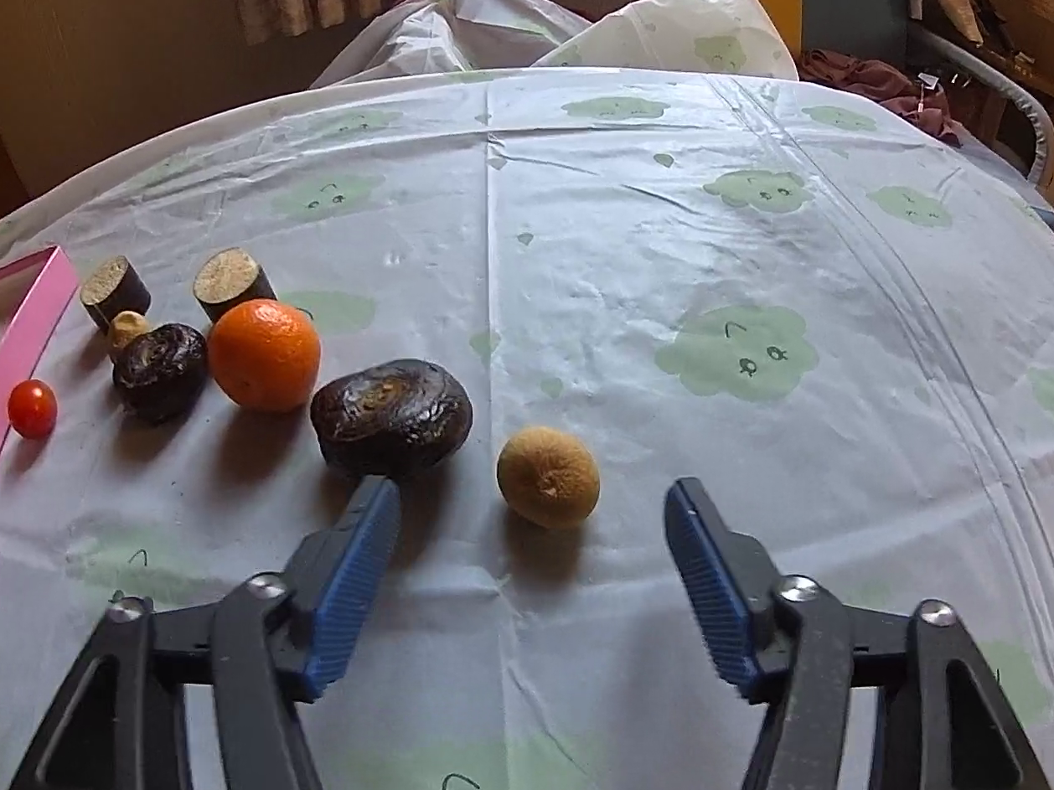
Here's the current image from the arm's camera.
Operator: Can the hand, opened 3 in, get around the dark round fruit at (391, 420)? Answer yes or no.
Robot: yes
